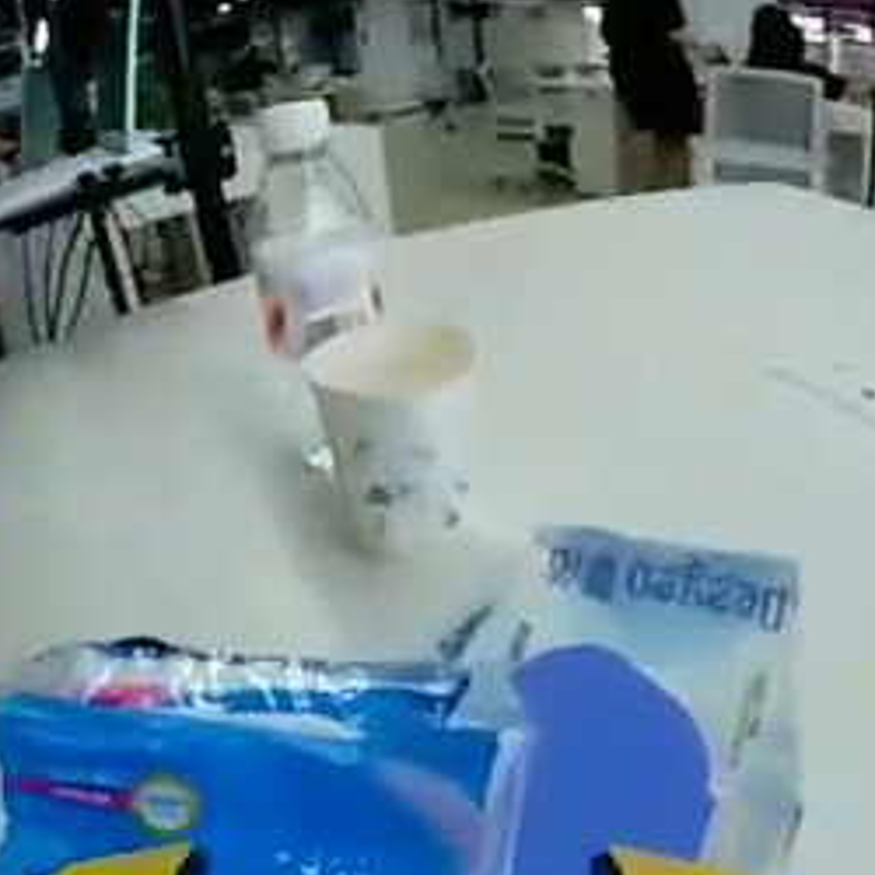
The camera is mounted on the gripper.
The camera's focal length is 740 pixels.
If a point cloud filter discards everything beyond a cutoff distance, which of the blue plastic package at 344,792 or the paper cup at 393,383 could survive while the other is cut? the blue plastic package
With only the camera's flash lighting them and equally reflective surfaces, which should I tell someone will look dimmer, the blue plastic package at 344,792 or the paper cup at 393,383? the paper cup
